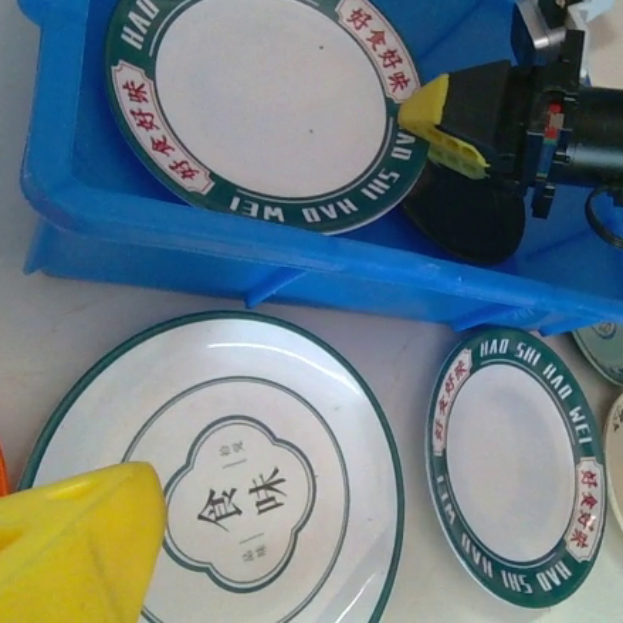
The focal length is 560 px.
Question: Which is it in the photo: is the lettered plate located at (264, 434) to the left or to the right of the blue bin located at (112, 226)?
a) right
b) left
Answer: a

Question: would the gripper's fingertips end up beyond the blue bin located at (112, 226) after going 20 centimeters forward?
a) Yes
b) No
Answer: a

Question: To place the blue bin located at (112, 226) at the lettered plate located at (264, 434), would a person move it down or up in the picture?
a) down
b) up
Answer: a

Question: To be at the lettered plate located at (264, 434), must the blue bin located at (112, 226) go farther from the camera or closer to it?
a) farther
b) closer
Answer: a

